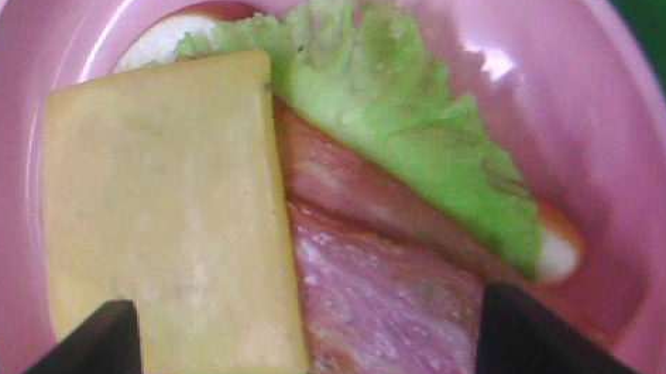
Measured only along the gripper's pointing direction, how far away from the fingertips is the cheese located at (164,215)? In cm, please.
Roughly 7.1 cm
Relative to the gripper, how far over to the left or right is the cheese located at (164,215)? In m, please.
Left by 0.035 m
